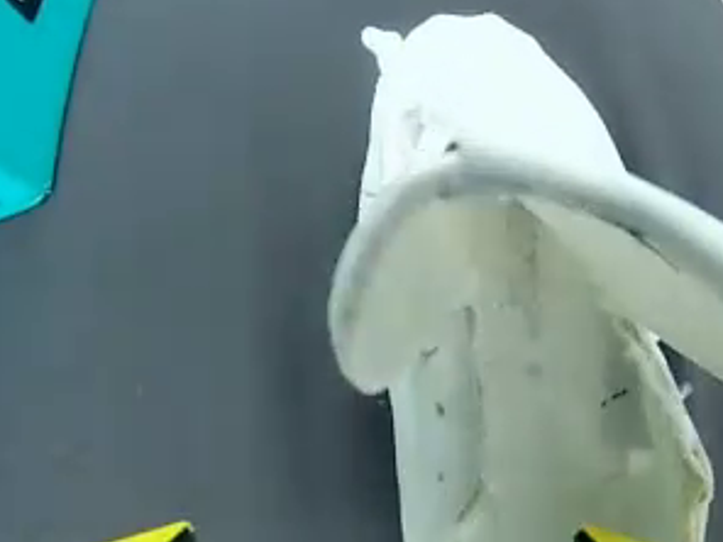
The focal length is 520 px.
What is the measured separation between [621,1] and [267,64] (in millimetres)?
199

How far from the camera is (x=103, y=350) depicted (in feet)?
0.730

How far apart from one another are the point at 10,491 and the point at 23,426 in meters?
0.039

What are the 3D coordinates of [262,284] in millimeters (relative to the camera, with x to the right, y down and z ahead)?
(-42, 5, 219)

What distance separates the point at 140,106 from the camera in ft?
0.840

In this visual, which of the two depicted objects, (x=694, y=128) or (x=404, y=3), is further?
(x=404, y=3)

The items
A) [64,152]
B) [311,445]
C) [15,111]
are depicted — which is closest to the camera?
[311,445]

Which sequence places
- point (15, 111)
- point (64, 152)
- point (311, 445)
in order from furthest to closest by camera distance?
point (64, 152), point (15, 111), point (311, 445)

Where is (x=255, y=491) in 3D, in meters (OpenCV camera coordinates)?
(-0.045, 0.091, 0.197)

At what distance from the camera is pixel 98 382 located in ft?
0.717

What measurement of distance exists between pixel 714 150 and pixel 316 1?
221 millimetres

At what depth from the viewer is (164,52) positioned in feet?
0.867

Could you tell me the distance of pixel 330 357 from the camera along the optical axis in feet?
0.679

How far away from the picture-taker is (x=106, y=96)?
0.263 metres

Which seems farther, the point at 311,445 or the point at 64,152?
the point at 64,152

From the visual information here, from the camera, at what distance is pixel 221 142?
24.1cm

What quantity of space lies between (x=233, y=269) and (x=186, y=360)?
4.5 cm

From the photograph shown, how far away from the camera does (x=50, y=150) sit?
249 millimetres

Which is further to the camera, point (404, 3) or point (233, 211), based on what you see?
point (404, 3)

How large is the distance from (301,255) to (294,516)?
4.34 inches

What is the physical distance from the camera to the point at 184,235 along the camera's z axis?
0.231 m

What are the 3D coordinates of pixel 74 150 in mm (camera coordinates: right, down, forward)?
(-162, -75, 256)

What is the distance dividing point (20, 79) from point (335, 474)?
0.261m
